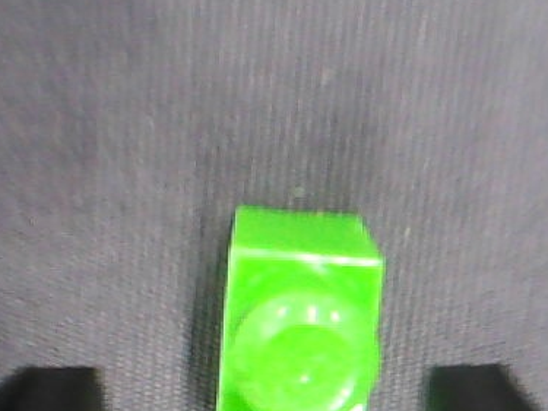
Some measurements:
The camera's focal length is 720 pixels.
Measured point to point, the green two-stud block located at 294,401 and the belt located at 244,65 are 0.075 m apart.
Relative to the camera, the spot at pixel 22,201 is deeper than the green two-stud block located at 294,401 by 0.036 m.
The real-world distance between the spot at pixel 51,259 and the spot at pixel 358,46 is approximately 0.087 m.
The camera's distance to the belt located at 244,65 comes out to 0.164 m.
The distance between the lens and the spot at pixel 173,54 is 0.163 m.
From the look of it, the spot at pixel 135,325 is 0.173 m from the camera.
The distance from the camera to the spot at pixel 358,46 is 0.163 m.
